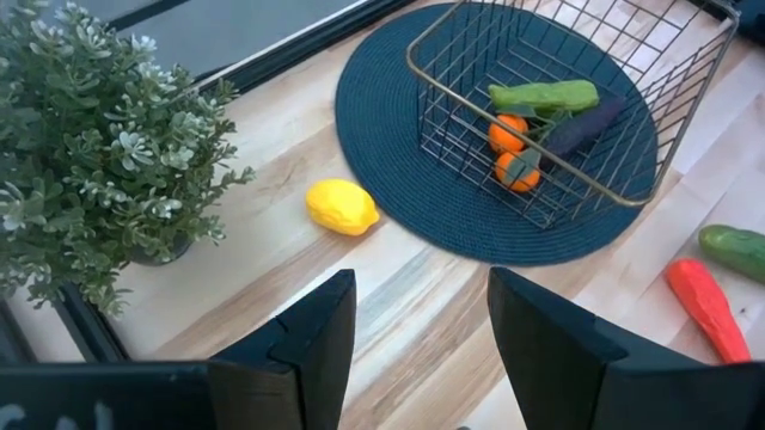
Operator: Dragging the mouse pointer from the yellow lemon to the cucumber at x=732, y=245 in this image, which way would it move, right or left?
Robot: right
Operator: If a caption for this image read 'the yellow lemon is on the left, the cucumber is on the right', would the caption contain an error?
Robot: no
